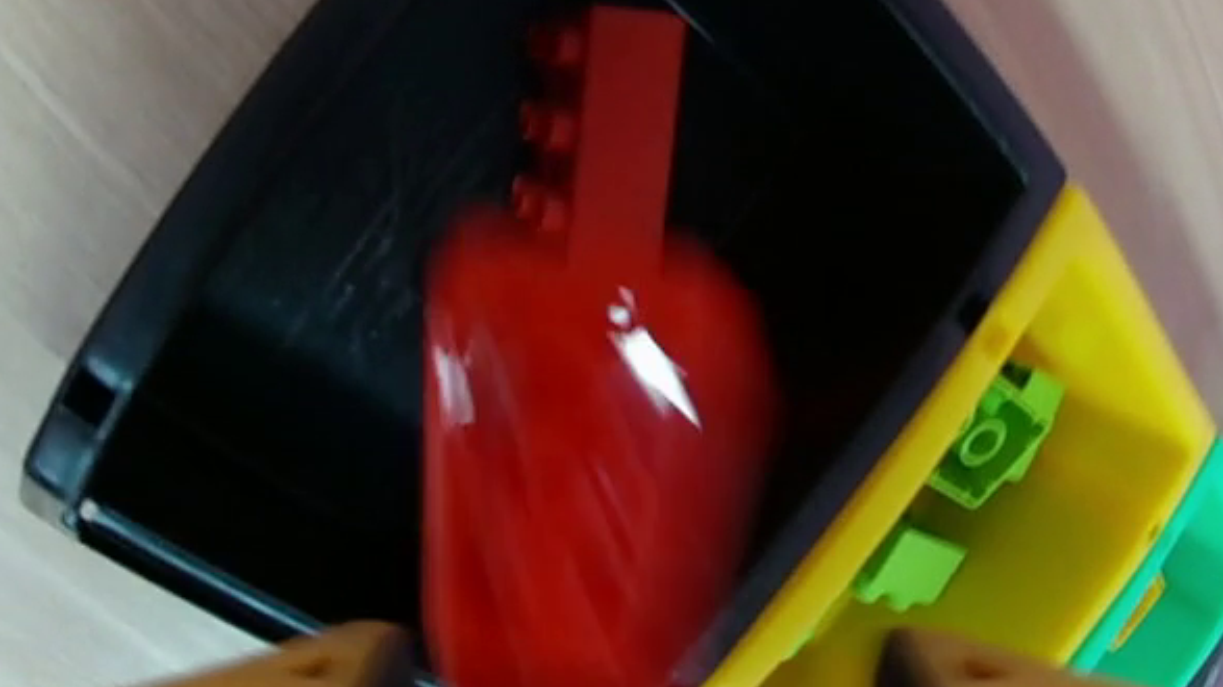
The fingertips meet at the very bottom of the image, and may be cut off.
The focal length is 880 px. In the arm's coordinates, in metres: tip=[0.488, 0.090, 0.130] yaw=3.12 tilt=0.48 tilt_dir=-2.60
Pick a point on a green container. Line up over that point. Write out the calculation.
Green container: pixel (1201, 586)
Where the gripper would land: (516, 469)
Gap right in the image ≈ 0.266 m
Gap up in the image ≈ -0.126 m
Image right, in the arm's axes = (cos(yaw), sin(yaw)) = (cos(3.12), sin(3.12)) = (-1.000, 0.022)
Image up, in the arm's axes = (-sin(yaw), cos(yaw)) = (-0.022, -1.000)
Move = gap right × image right + gap up × image up = 0.266 × (-1.000, 0.022) + (-0.126) × (-0.022, -1.000) = (-0.263, 0.132) m
Target = tip + move = (0.488, 0.090) + (-0.263, 0.132) = (0.225, 0.222) m
Distance to move = √((-0.263)² + 0.132²) = 0.294 m
Lined up already (within 0.02 m)? 0.294 ≥ 0.02, so no
